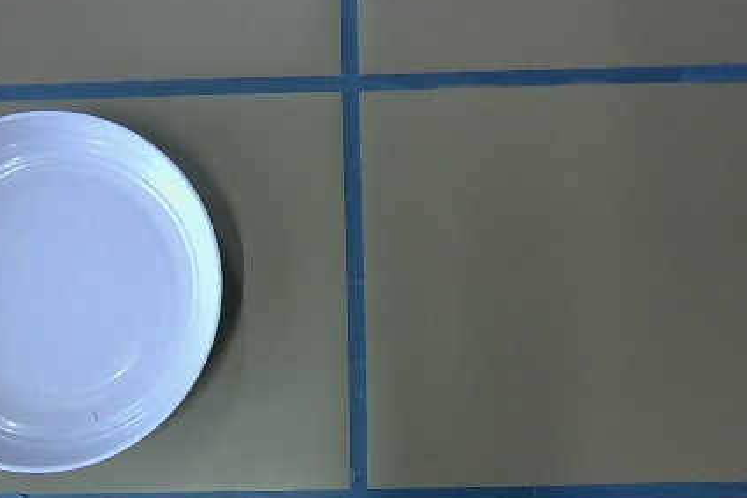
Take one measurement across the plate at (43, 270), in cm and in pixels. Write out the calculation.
Actual size ≈ 19.7 cm
Opposite edges: (42, 111), (42, 470)
Size in the image = 470 - 111 = 359 px
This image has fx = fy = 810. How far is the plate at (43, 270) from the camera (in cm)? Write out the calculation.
Distance from the camera = focal length · actual size / size in the image = 810 · 19.7 / 359 = 44.4 cm
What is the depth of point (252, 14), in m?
0.476
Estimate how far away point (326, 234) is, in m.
0.465
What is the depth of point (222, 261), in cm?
46.6
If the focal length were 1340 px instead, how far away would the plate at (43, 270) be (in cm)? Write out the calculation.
Distance from the camera = focal length · actual size / size in the image = 1340 · 19.7 / 359 = 73.5 cm
